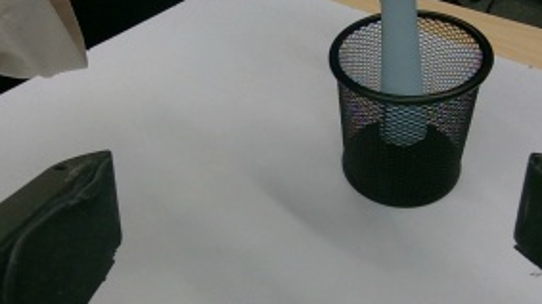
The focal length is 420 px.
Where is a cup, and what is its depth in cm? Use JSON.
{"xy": [405, 132], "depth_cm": 23.0}
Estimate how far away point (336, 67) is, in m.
0.239
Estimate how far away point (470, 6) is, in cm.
163.5
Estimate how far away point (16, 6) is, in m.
0.161
